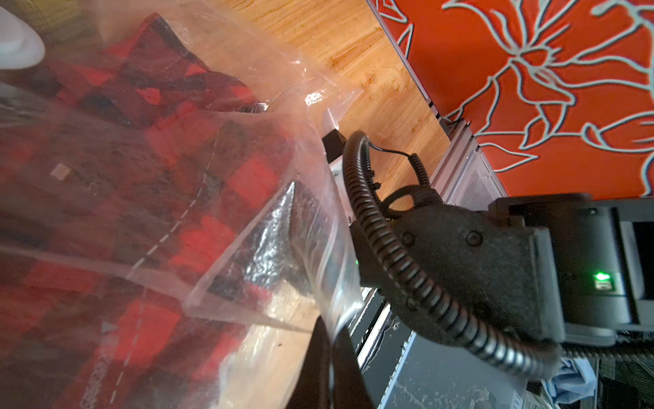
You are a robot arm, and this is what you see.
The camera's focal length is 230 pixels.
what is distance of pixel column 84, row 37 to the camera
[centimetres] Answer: Pixel column 84, row 37 sits about 20.9 centimetres away.
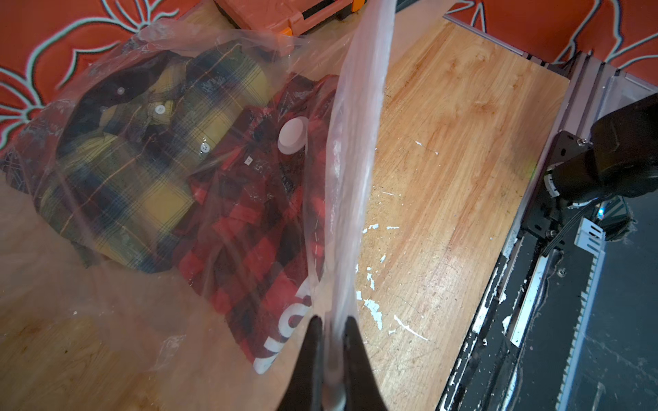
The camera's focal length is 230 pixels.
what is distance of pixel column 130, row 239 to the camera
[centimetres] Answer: Pixel column 130, row 239 sits about 28.4 centimetres away.
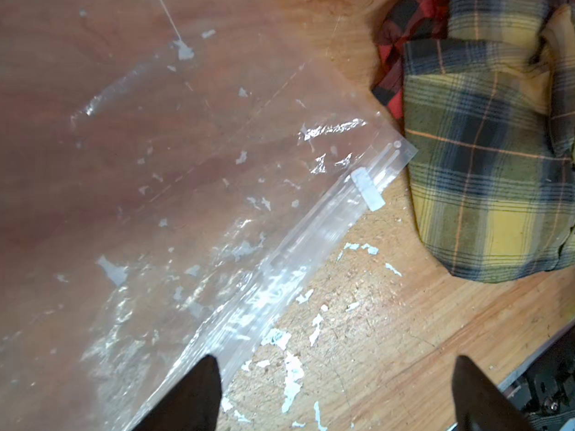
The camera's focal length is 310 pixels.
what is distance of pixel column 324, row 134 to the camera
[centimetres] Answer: Pixel column 324, row 134 sits about 24.3 centimetres away.
